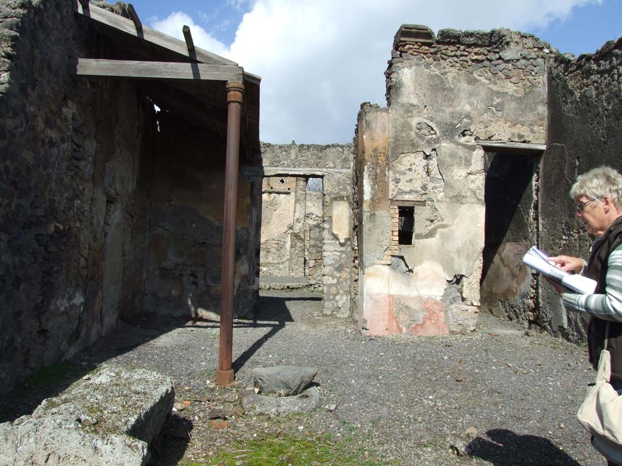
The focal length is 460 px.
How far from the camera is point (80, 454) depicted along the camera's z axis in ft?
7.58

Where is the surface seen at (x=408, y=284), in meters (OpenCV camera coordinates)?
(1.49, 0.78, 7.07)

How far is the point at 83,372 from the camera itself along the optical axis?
465 centimetres

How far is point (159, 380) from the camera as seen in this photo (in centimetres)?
332

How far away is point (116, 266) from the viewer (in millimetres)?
6660

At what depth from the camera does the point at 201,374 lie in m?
4.72

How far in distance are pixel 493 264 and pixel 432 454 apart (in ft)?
22.5

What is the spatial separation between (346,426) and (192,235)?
552 centimetres

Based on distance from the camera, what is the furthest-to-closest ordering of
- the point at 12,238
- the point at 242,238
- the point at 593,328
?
the point at 242,238
the point at 12,238
the point at 593,328

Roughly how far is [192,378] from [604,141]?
605 centimetres

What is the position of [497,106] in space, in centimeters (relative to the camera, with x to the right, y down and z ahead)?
(294, -200, 732)

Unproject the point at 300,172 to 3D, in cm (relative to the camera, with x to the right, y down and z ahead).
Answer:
(-21, -125, 957)

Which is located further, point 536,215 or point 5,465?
point 536,215

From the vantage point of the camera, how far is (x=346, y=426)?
3.59 meters

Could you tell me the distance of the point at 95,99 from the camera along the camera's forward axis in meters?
5.62

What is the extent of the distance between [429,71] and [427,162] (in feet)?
4.73

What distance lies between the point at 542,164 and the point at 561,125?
2.30 ft

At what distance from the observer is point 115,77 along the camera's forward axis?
621cm

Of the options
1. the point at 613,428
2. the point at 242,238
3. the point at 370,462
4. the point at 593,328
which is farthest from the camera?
the point at 242,238

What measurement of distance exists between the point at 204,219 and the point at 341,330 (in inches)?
124

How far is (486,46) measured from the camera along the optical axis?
24.1ft

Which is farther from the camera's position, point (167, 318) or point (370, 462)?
point (167, 318)
